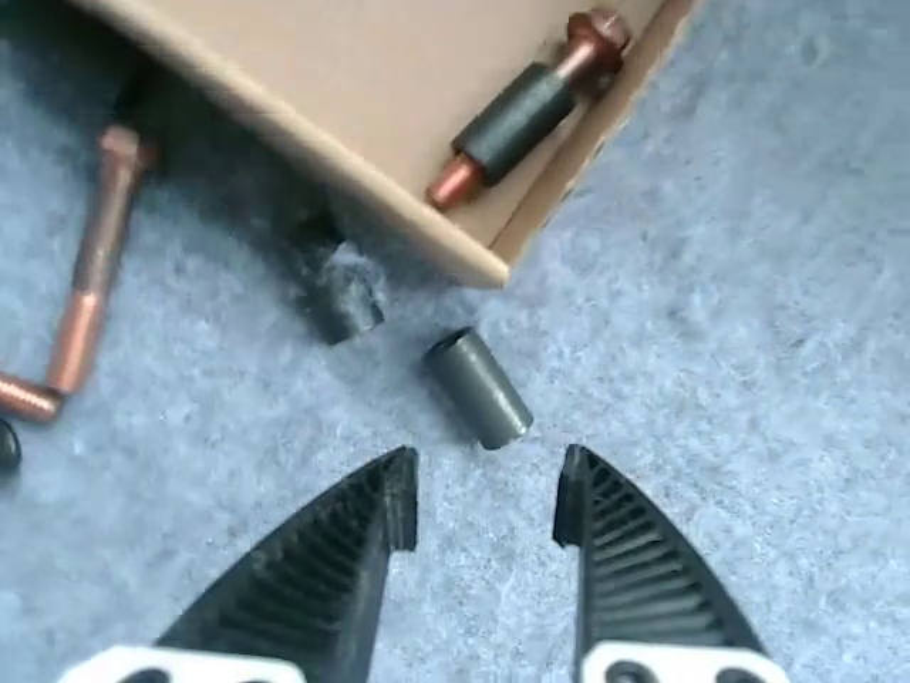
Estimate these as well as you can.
I'm about to grab the grey sleeve at (478, 387). How wide is it? Use cm.
Looks like 1.8 centimetres.
What's the 3D distance the darker sleeve at (339, 300) to the cardboard box at (299, 134)? Use cm.
About 5.1 centimetres apart.
Say which is nearer to the lens: the grey sleeve at (478, 387) or the cardboard box at (299, 134).
The cardboard box is nearer the lens.
What distance separates the darker sleeve at (339, 300) from the camera? Use cm.
It's roughly 17.5 centimetres from the lens.
In the real world, how long is the grey sleeve at (478, 387)? Use cm.
I'd say 3.6 centimetres.
